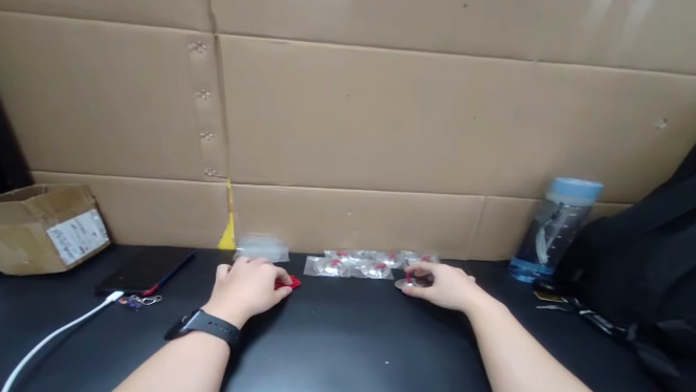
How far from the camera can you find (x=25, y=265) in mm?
467

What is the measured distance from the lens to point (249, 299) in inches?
14.18

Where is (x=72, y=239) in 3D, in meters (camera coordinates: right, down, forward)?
(-0.430, 0.093, 0.505)

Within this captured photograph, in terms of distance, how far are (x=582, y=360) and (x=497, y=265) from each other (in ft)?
0.858

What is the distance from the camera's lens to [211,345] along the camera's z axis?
28.8cm

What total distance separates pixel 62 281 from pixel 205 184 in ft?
0.978

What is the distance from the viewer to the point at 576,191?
533 millimetres

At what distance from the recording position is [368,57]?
1.732 feet

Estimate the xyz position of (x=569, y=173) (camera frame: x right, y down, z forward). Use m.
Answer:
(0.398, -0.047, 0.607)

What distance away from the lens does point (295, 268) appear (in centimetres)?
55.5

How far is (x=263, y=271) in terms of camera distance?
0.414 m

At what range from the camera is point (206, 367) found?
0.867 feet

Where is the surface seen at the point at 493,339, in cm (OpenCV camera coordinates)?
(16.5, 21.5, 33.9)

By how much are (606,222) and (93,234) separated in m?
0.900

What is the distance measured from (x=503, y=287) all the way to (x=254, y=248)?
48.7 centimetres

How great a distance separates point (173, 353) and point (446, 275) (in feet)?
1.160

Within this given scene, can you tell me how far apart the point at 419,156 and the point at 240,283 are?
0.397 metres

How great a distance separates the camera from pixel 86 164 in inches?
21.91
